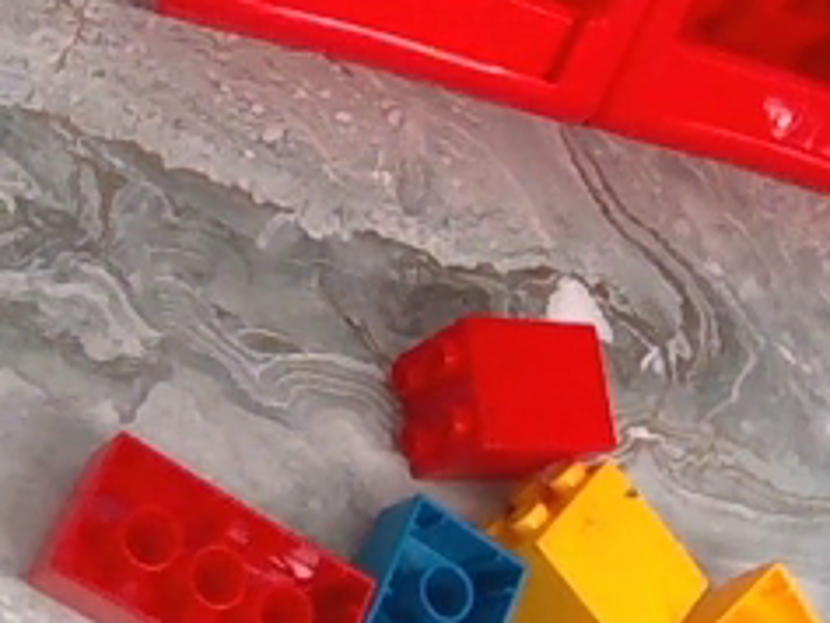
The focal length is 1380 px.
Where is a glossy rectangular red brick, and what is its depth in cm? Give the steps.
Position in the image: (506, 397)
Endpoints: (397, 397), (607, 397)
Span in pixels = 607 − 397 = 210 px
Physical span ≈ 5.0 cm
Distance = focal length × physical span ÷ span in pixels = 1380 × 5.0 ÷ 210 = 32.9 cm
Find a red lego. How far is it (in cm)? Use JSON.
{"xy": [155, 554], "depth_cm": 27.7}
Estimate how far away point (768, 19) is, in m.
0.414
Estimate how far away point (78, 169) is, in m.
0.318
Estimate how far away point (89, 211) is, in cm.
31.5
